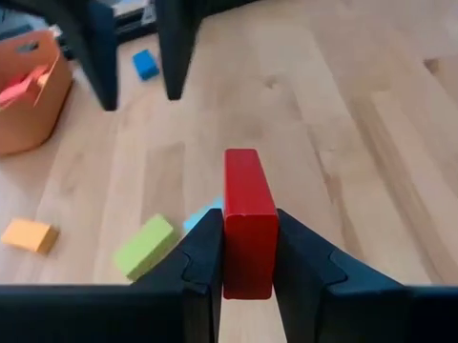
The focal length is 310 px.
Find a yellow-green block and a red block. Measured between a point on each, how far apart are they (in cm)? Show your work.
Yellow-green block: at (139, 255), depth ≈ 28.0 cm
Red block: at (249, 210), depth ≈ 8.8 cm
Difference in the image plane ≈ 10.1 cm
Depth difference = 28.0 − 8.8 = 19.2 cm
Distance = √(difference in the image plane² + depth difference²) = √(10.1² + 19.2²) = 21.7 cm
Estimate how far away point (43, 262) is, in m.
0.323
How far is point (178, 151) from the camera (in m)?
0.362
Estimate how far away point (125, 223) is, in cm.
32.2
